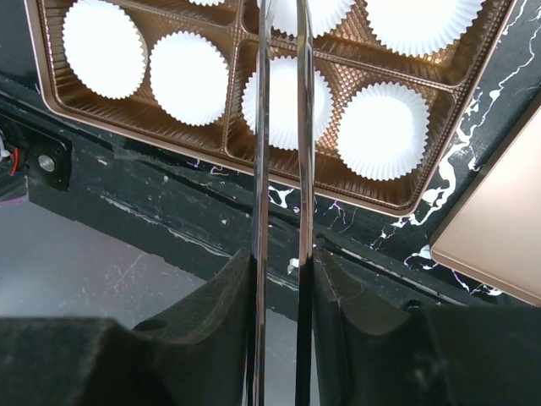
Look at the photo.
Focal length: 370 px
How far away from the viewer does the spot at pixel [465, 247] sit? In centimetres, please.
33.7 centimetres.
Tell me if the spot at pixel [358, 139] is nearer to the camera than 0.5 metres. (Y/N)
Y.
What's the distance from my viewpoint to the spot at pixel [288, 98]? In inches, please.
11.2 inches.
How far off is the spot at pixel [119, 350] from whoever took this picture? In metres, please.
0.036 metres.
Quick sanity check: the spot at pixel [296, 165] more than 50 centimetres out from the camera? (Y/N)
N.
